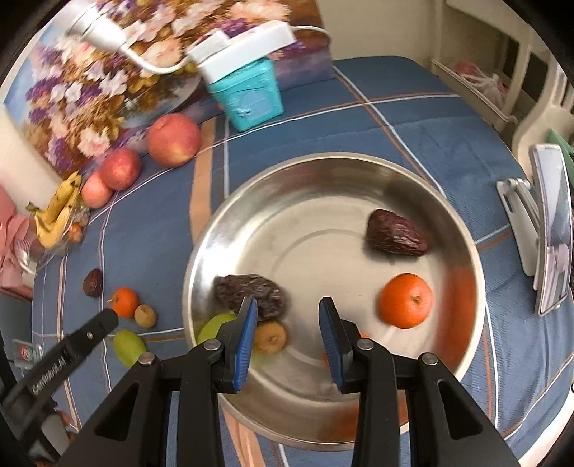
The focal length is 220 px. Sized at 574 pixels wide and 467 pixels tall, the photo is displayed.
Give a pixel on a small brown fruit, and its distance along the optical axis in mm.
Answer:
[270, 338], 143 mm

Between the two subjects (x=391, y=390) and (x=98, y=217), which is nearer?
(x=391, y=390)

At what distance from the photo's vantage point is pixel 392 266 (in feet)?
0.52

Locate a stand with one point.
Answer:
(521, 230)

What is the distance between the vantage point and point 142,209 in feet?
0.82

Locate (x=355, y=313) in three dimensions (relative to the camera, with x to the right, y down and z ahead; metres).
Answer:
(0.052, 0.050, 0.155)

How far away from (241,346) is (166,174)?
27.8cm

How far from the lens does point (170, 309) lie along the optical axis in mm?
192

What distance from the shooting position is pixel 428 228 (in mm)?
149

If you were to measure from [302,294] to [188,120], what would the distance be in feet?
0.83

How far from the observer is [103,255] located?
0.25 m

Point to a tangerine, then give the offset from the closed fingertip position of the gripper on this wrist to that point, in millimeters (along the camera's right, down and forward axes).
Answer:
(405, 300), offset (74, -3, -8)

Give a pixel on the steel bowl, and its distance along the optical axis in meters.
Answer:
(463, 230), 0.123 meters

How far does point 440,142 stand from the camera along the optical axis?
0.606 ft

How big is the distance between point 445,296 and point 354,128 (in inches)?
7.71

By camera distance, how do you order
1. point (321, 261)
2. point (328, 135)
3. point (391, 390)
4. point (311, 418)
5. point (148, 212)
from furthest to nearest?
point (148, 212)
point (328, 135)
point (321, 261)
point (311, 418)
point (391, 390)

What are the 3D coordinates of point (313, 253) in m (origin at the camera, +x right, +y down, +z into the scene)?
(0.023, 0.006, 0.179)

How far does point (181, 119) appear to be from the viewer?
0.735 feet

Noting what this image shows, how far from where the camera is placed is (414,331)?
137 millimetres

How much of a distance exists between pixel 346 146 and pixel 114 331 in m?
0.35

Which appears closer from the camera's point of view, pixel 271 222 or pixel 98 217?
pixel 271 222

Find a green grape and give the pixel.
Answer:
(215, 325)
